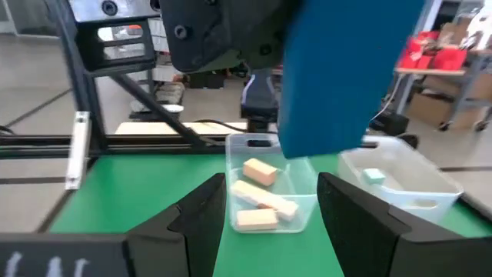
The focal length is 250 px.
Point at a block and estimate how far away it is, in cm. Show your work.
Position in the image: (258, 170)
Endpoints: (243, 164), (275, 179)
Size in the image = √((275 − 243)² + (179 − 164)²) = 35 px
Real size ≈ 6.8 cm
Distance = focal length × real size ÷ size in the image = 250 × 6.8 ÷ 35 = 48.6 cm
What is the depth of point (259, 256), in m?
0.34
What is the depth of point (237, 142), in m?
0.50
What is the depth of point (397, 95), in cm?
283.7
